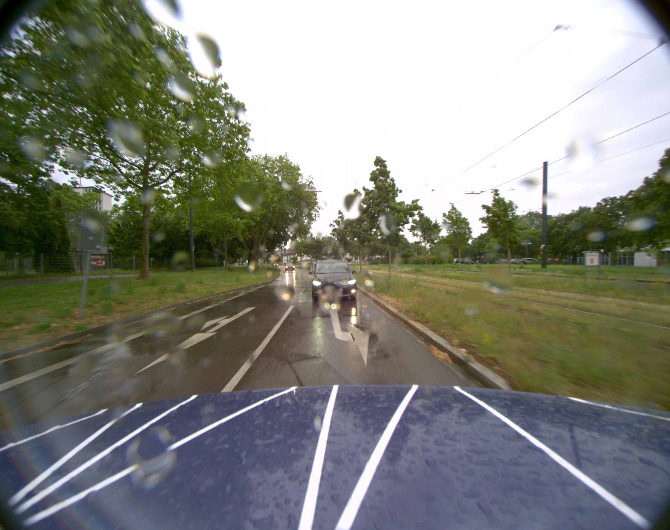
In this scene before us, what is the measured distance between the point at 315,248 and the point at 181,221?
72.6 ft

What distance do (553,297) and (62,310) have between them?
16263 millimetres

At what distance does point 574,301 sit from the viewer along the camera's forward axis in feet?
27.9

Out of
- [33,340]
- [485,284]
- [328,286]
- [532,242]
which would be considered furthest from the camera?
[532,242]

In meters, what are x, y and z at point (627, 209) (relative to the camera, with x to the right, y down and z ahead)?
(37.14, -7.43, 29.98)

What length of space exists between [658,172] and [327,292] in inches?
1183

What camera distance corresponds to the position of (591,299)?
873 centimetres

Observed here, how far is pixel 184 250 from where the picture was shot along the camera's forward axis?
29419 mm

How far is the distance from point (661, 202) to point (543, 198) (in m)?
8.06

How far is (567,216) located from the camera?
1529 inches

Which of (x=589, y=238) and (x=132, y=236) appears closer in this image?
(x=132, y=236)

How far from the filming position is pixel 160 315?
8194mm

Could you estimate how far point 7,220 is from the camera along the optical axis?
490 inches

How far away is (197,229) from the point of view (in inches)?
892

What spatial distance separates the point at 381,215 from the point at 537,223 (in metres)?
90.2

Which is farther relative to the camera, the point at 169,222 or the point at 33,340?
the point at 169,222

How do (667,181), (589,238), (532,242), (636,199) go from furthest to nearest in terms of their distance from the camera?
(532,242) > (589,238) > (636,199) > (667,181)

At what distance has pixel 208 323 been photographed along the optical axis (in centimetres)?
690

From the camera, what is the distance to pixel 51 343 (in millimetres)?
5141

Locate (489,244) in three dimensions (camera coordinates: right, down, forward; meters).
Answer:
(49.22, -7.27, 75.57)

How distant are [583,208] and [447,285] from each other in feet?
136

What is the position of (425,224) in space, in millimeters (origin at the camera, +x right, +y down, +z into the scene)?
(9983, -4812, 26365)

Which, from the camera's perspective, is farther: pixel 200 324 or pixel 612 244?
pixel 612 244
